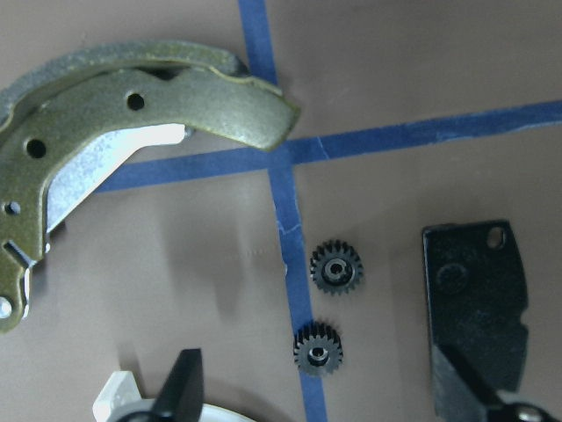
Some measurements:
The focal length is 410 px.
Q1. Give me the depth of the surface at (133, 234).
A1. 7 inches

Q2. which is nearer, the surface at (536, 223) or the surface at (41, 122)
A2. The surface at (41, 122)

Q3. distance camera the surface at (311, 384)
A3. 8 inches

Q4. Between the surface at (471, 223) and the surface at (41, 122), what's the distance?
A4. 7 inches

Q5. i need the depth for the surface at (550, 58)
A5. 6 inches

